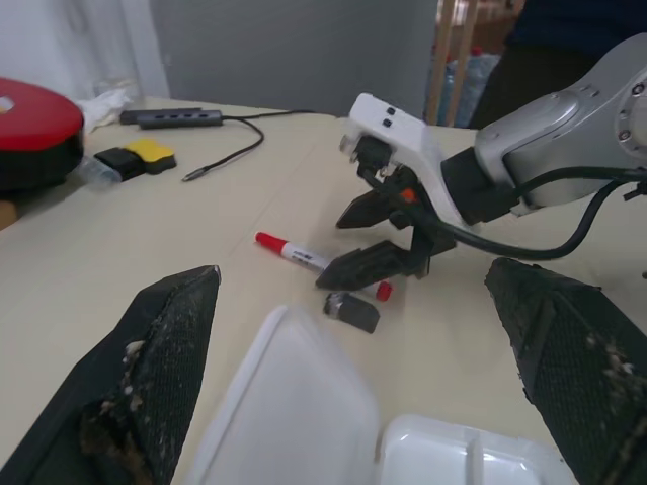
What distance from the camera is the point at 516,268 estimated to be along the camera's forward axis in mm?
94

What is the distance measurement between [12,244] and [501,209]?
1.335 ft

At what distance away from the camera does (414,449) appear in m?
0.20

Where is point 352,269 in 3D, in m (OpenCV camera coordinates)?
(0.020, 0.019, 0.274)

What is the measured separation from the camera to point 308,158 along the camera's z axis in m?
0.49

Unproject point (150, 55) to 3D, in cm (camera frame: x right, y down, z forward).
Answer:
(-33.6, -36.4, 76.9)

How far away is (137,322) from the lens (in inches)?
2.71

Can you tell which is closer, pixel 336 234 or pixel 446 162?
pixel 446 162

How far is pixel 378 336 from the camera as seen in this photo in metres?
0.27

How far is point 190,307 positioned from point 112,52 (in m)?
0.66

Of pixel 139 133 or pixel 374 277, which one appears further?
pixel 139 133

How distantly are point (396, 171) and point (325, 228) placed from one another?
0.14 meters

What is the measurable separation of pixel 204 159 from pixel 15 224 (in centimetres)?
20.7

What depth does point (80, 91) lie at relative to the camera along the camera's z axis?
1.995 ft

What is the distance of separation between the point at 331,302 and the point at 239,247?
0.11 m

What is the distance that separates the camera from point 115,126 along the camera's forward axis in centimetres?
59.6

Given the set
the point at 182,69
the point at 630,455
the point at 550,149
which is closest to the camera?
the point at 630,455

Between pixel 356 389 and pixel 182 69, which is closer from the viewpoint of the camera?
pixel 356 389

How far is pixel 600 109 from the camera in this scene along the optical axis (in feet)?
0.65

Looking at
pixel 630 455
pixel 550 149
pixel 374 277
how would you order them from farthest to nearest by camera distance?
pixel 374 277 → pixel 550 149 → pixel 630 455

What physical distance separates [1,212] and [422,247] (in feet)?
1.26

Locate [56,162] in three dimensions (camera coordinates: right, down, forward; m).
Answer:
(-0.263, -0.079, 0.390)

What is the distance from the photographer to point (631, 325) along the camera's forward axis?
0.07 meters
